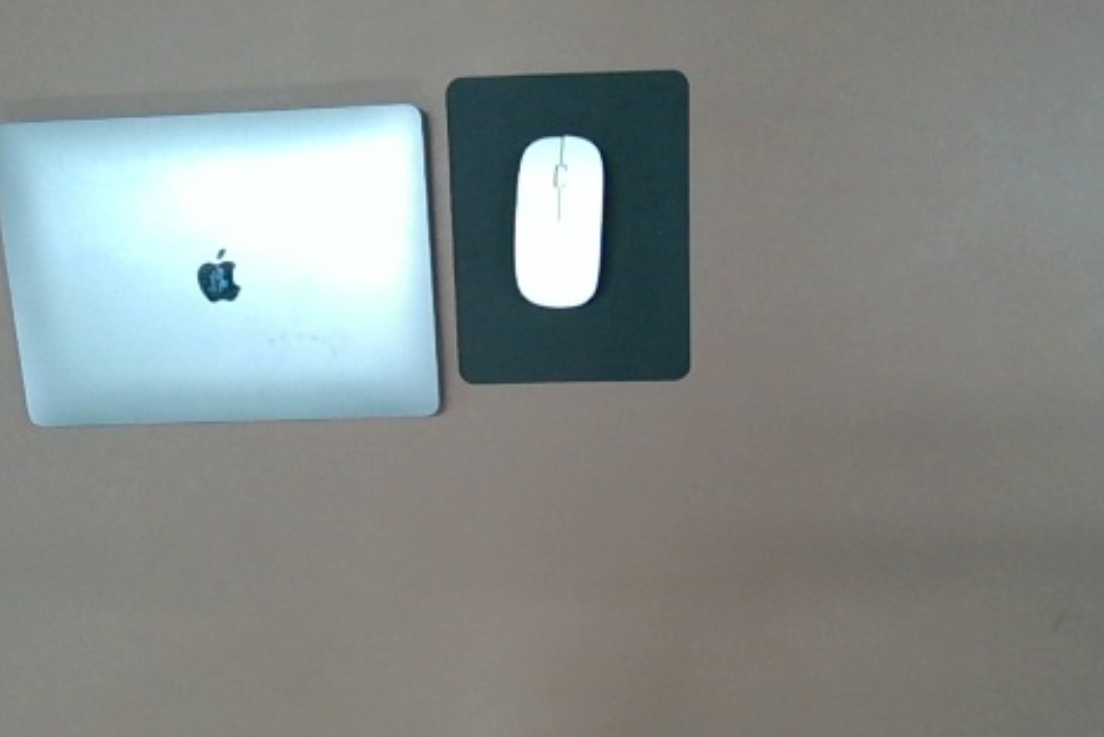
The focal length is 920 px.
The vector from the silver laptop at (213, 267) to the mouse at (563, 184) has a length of 254 millimeters.
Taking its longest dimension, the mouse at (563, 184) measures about 113 millimeters.
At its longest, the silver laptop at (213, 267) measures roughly 305 millimeters.
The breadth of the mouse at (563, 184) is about 56 millimeters.
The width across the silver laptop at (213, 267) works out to 210 millimeters.
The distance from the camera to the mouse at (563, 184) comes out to 603 millimeters.
